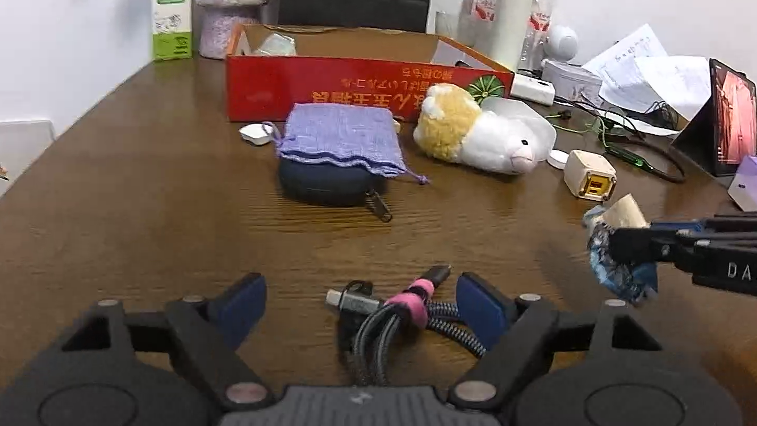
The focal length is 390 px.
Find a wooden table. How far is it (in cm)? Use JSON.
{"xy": [156, 208], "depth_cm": 25.8}
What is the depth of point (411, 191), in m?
0.32
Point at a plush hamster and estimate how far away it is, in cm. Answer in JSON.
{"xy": [476, 138], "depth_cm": 33.6}
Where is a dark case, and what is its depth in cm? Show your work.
Position in the image: (329, 185)
Endpoints: (329, 206), (333, 164)
Size in pixels = √((333 − 329)² + (206 − 164)²) = 42 px
Real size ≈ 3.1 cm
Depth = focal length × real size / size in pixels = 390 × 3.1 / 42 = 28.8 cm
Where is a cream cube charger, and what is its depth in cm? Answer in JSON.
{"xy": [590, 179], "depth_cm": 32.6}
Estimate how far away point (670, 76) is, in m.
0.63
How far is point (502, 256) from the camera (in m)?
0.26
